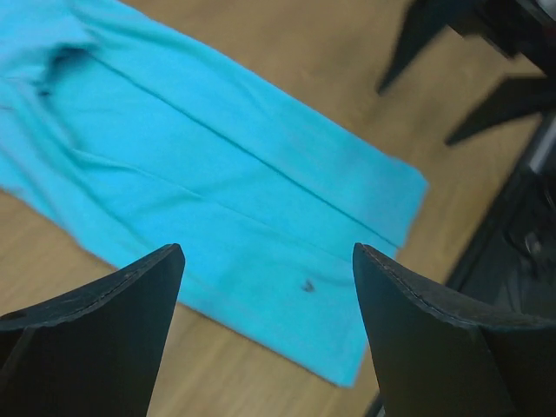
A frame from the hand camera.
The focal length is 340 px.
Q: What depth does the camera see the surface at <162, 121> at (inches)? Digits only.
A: 13
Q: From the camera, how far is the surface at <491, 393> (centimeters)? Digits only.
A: 6
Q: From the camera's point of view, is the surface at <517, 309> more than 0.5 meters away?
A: no
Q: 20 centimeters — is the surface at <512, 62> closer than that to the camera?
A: no
